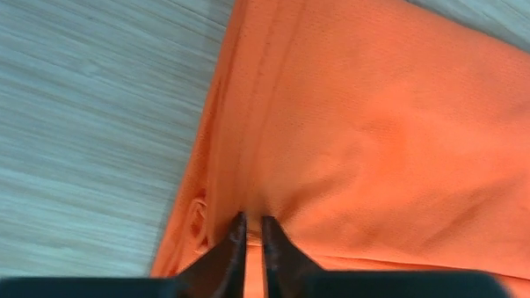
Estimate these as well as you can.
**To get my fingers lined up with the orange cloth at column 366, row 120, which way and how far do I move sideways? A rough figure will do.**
right by 4 cm

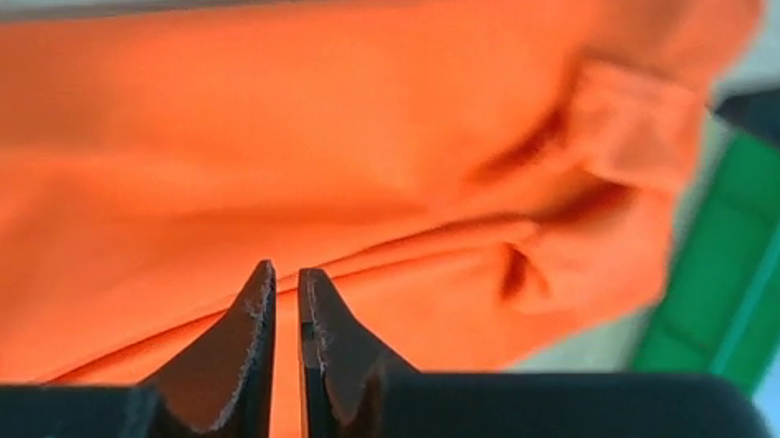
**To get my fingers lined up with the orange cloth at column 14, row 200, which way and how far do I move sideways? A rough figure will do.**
left by 7 cm

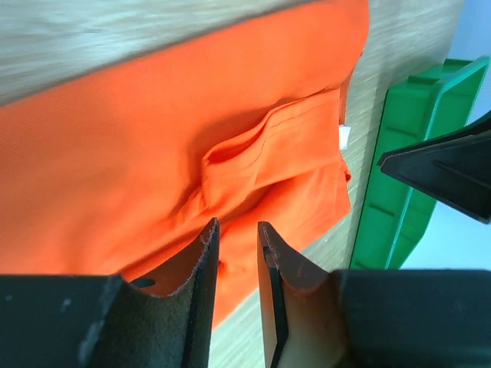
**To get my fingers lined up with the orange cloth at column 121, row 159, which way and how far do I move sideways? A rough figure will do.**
left by 6 cm

